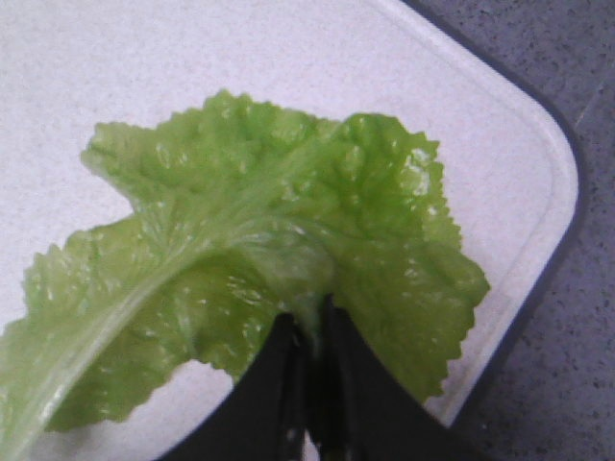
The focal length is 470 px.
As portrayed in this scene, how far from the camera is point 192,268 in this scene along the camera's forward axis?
0.136m

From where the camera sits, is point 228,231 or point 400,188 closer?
point 228,231

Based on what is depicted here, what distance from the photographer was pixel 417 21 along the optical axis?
19.5cm

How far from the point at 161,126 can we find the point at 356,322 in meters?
0.093

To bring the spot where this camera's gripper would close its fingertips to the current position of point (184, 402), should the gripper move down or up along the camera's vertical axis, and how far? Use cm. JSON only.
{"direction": "down", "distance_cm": 2.5}

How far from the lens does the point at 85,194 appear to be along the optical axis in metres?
0.157

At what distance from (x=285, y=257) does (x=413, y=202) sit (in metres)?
0.057

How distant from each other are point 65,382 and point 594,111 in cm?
22.4

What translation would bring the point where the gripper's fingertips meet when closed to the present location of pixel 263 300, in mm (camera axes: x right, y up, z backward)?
(-15, 9, -19)

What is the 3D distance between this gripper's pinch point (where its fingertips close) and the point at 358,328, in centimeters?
2.0

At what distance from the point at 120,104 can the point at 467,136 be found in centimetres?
13.0

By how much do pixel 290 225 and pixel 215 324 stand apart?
0.036 m

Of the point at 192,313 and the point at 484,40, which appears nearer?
the point at 192,313

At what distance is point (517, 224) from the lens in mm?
180

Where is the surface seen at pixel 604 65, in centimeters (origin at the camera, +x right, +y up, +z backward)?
(13.5, 6.9, -21.4)

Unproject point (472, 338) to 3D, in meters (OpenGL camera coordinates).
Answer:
(0.058, -0.041, -0.166)

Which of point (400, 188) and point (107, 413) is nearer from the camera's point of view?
point (107, 413)

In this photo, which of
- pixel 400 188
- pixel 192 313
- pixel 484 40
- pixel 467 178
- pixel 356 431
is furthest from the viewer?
pixel 484 40

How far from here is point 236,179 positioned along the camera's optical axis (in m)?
0.149

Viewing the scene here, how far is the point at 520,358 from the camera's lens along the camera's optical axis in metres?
0.175

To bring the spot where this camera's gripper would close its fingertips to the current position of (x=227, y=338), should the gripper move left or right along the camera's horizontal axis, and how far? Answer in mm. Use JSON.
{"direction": "left", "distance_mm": 25}

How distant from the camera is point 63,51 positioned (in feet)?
0.549

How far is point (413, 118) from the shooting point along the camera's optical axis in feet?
0.603

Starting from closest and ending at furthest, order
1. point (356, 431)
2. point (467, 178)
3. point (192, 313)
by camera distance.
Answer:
point (356, 431), point (192, 313), point (467, 178)

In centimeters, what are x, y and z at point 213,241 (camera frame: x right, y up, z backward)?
(-2.6, -0.6, -13.6)

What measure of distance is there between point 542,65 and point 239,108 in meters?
0.136

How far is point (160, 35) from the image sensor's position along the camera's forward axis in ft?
0.573
